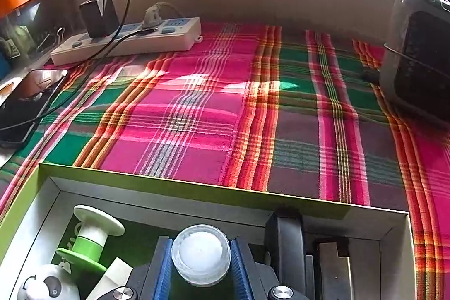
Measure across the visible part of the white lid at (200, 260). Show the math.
True size ≈ 3.1 cm
Edge pixels: (199, 224), (202, 287)
Apparent size = √((202 − 199)² + (287 − 224)²) = 63 px
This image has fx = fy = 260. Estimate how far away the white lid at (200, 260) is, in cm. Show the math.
Distance = focal length × true size / apparent size = 260 × 3.1 / 63 = 12.8 cm
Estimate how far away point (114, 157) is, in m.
0.200
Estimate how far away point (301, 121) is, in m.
0.198
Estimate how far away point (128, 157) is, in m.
0.197
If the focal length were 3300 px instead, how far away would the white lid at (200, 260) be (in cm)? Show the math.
Distance = focal length × true size / apparent size = 3300 × 3.1 / 63 = 162.4 cm
